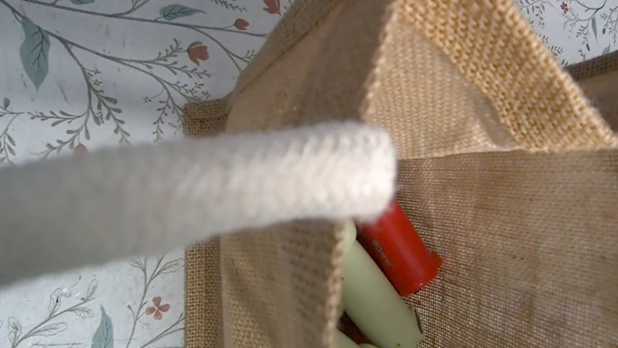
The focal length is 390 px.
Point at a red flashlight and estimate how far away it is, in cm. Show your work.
Pixel: (389, 240)
Opposite edges: (378, 265), (418, 234)
Span in the image = √((418 − 378)² + (265 − 234)²) = 51 px
Actual span ≈ 3.3 cm
Distance = focal length × actual span / span in the image = 390 × 3.3 / 51 = 25.2 cm
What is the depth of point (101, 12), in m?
0.264
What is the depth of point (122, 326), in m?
0.258
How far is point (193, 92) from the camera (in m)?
0.288
